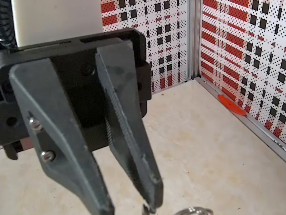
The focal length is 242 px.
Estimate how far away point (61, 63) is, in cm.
13.0
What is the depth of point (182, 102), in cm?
76.5
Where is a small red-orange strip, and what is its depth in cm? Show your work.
Pixel: (231, 105)
Edge pixels: (218, 95), (244, 116)
Span in pixels = √((244 - 218)² + (116 - 95)²) = 33 px
Actual span ≈ 10.7 cm
Distance from the camera = focal length × actual span / span in pixels = 242 × 10.7 / 33 = 78.5 cm
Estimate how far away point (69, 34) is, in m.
0.144
